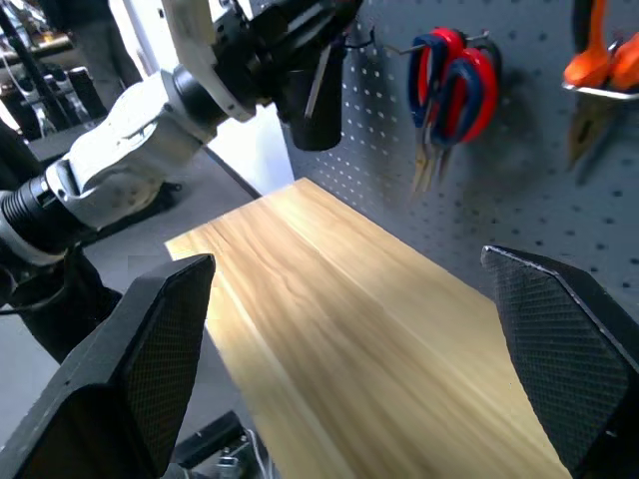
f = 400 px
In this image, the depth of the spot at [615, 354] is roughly 6.0 cm.
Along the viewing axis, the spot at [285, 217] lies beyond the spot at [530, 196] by 35.7 cm.
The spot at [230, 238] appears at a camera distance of 67.7 cm.
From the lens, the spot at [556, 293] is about 7.4 cm away.
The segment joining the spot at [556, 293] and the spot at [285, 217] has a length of 62.6 cm.
